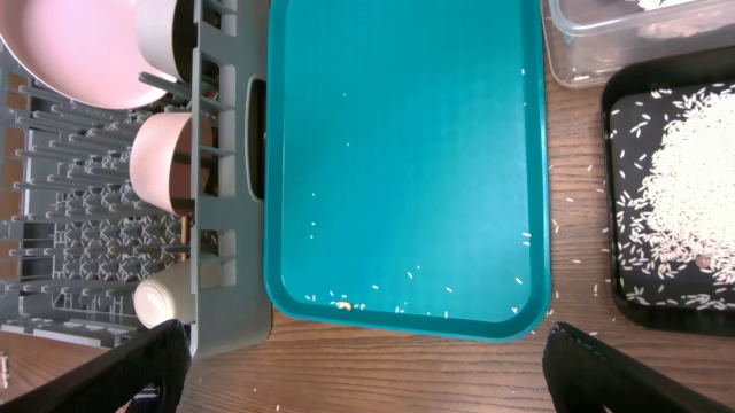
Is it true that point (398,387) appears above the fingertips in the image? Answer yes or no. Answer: no
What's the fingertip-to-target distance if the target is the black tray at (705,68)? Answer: around 32.1 centimeters
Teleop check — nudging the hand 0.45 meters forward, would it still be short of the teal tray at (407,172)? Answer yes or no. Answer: no
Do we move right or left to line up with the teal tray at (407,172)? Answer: right
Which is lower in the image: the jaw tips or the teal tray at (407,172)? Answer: the jaw tips
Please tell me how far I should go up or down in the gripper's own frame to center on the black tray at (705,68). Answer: up: 5.1 centimeters
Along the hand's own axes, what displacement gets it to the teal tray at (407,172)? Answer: right: 4.1 centimeters, down: 5.6 centimeters, forward: 28.6 centimeters
